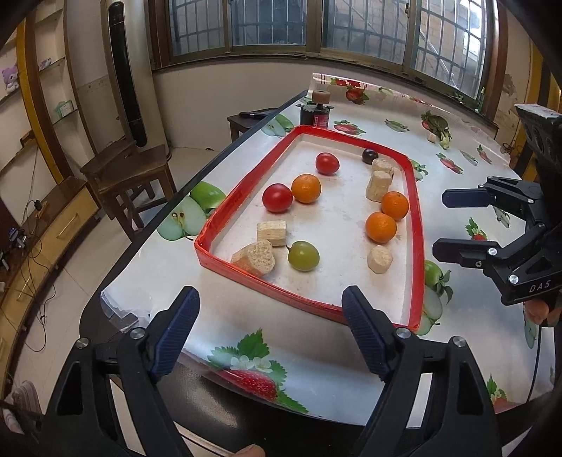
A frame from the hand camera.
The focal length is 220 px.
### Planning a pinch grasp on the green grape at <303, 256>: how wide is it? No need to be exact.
3 centimetres

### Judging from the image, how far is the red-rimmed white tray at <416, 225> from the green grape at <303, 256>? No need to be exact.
15 centimetres

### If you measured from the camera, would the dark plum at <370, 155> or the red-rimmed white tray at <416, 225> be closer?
the red-rimmed white tray

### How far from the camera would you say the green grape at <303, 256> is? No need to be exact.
18 centimetres

